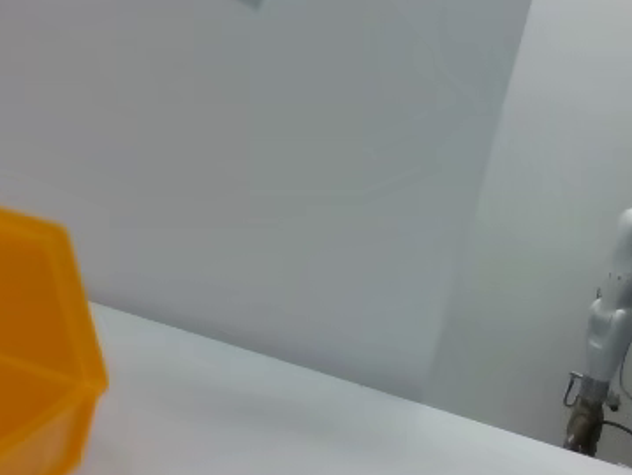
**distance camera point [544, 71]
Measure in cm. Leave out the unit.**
235

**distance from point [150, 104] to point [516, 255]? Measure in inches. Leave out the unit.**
67

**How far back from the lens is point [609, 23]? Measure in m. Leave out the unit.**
2.32

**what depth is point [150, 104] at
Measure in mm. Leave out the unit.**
795

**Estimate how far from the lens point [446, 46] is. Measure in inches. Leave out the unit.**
30

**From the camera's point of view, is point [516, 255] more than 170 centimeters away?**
Yes.

